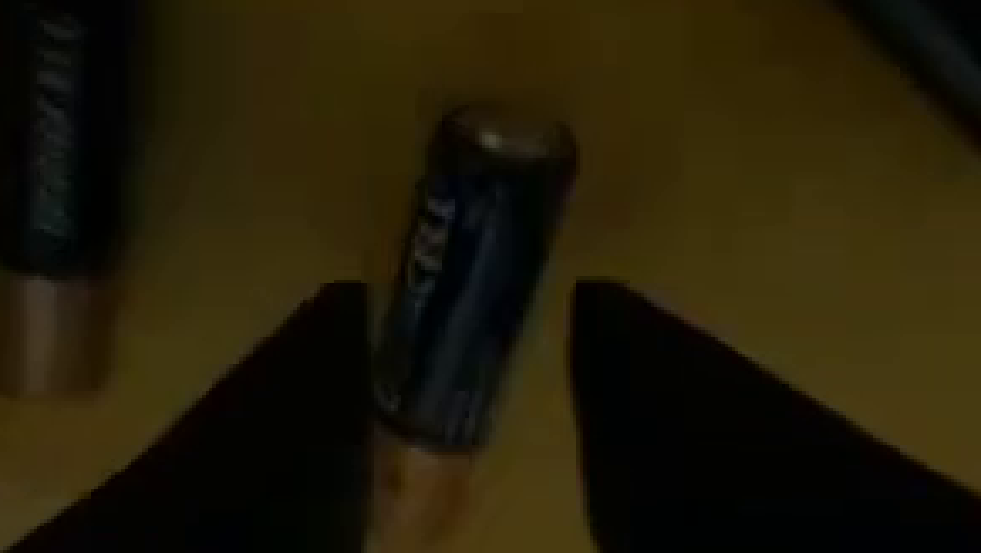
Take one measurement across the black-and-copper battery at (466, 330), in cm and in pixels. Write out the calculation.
True size ≈ 1.3 cm
Opposite edges: (392, 305), (514, 346)
Apparent size = √((514 − 392)² + (346 − 305)²) = 129 px
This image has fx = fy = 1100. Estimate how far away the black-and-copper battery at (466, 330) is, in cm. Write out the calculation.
Distance from the camera = focal length × true size / apparent size = 1100 × 1.3 / 129 = 11.1 cm
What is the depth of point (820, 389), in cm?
11.9
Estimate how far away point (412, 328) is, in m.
0.109
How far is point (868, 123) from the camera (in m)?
0.107
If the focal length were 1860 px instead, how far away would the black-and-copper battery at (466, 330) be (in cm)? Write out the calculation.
Distance from the camera = focal length × true size / apparent size = 1860 × 1.3 / 129 = 18.7 cm
